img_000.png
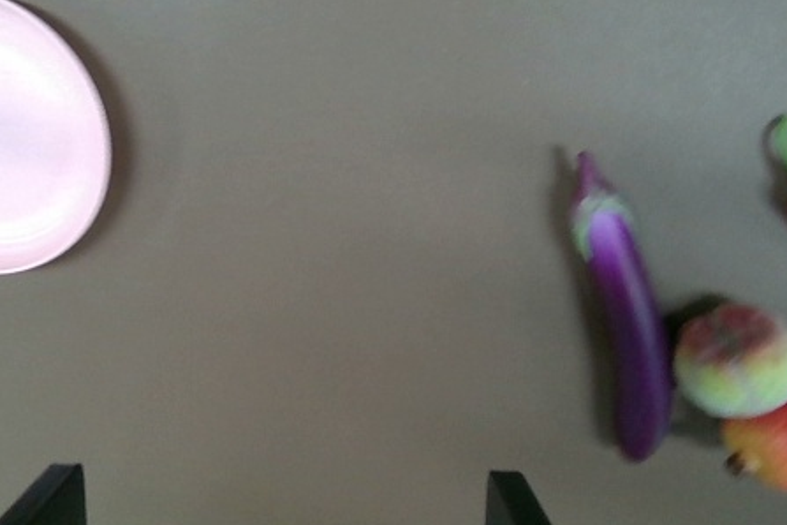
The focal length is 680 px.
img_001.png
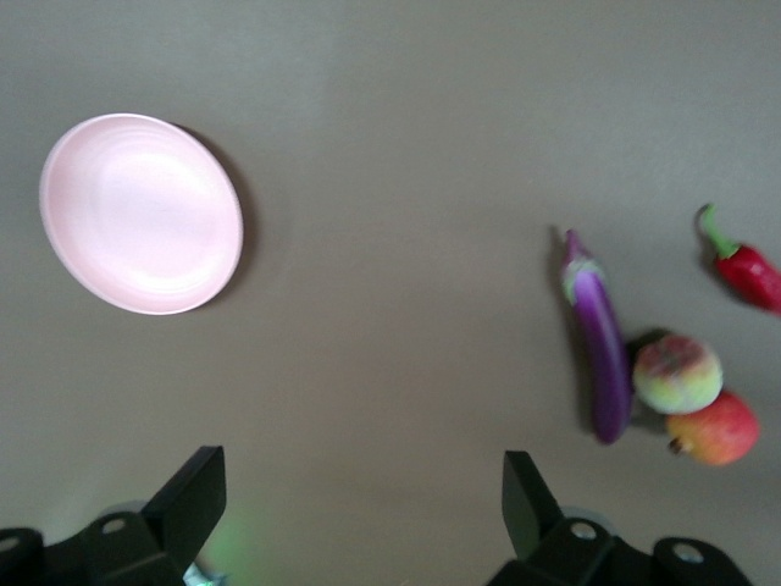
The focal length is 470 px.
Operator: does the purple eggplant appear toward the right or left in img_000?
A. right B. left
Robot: A.
